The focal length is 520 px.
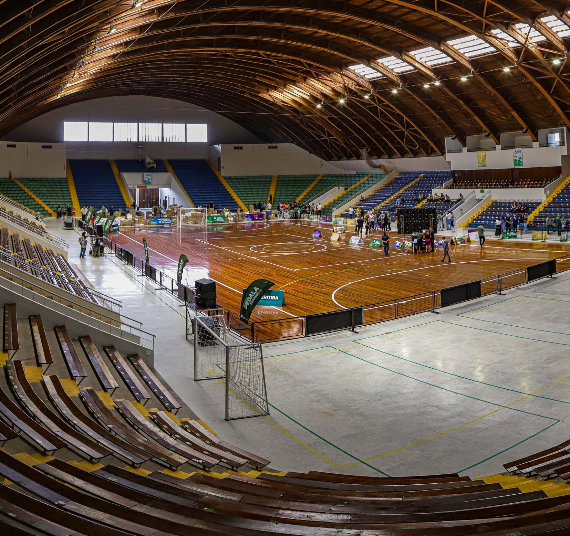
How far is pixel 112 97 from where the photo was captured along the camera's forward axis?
6451 cm

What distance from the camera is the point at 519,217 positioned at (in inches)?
1639

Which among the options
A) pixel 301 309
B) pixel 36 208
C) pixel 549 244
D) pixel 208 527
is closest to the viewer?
pixel 208 527

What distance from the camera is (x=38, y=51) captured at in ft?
66.7

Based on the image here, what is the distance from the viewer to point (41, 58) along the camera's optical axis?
2227cm

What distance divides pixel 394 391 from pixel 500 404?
2295mm

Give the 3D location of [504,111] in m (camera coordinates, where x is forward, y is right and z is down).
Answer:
(43.78, 18.79, -13.45)

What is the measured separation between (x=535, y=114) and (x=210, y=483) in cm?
4497

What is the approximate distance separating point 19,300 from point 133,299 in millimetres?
8512

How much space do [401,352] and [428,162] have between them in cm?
4672

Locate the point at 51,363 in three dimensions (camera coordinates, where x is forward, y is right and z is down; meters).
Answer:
(10.48, -4.65, 1.89)

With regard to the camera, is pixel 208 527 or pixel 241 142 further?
pixel 241 142

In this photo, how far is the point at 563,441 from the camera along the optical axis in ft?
31.3

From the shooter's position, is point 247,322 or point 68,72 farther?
point 68,72

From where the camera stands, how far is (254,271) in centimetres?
2781

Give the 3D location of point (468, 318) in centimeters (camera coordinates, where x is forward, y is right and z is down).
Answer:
(1810, 639, 174)

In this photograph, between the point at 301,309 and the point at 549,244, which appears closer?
the point at 301,309

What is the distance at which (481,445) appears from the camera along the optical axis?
382 inches

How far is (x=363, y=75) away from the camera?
146 ft

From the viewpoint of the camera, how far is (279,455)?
9.62 meters

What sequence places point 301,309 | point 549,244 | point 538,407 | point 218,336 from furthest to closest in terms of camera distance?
1. point 549,244
2. point 301,309
3. point 218,336
4. point 538,407

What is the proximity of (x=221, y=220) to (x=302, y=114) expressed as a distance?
1538 cm

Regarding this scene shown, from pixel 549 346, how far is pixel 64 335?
43.0ft
